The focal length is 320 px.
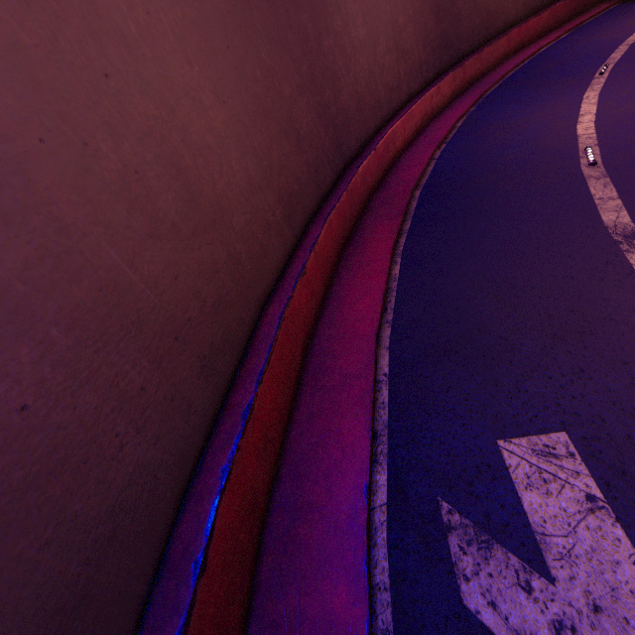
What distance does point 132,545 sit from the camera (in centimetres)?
354

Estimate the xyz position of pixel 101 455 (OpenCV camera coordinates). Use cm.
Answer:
(-232, 149, 342)

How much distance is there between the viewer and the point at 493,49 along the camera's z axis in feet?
63.6

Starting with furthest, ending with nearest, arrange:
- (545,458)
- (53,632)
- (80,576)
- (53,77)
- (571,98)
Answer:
1. (571,98)
2. (545,458)
3. (53,77)
4. (80,576)
5. (53,632)

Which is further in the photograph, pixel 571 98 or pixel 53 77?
pixel 571 98

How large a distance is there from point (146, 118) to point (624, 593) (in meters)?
8.27

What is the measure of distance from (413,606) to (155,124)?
739 cm

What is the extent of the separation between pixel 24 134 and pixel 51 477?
3.34m

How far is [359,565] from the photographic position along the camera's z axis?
4188 millimetres

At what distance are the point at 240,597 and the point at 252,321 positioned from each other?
4307 millimetres

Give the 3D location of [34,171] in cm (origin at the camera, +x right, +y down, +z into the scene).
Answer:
(-285, -147, 319)

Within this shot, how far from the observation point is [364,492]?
15.8ft

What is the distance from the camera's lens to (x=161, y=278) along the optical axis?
450cm

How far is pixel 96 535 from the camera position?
3209 mm

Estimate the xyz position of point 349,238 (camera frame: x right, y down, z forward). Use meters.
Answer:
(1.08, -2.63, 10.59)

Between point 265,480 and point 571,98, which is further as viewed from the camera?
point 571,98

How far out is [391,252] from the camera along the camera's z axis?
916cm

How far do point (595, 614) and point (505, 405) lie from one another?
248cm

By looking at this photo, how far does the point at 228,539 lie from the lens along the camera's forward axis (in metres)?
4.17

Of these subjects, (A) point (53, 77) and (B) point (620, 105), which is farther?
(B) point (620, 105)

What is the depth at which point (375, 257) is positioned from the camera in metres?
9.26

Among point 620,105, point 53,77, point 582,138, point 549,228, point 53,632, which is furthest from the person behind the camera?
point 620,105

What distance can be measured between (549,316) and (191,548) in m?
6.91
